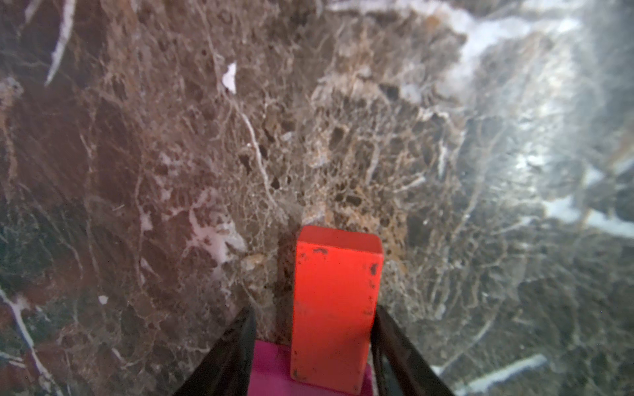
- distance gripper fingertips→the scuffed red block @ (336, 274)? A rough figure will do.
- 32 mm
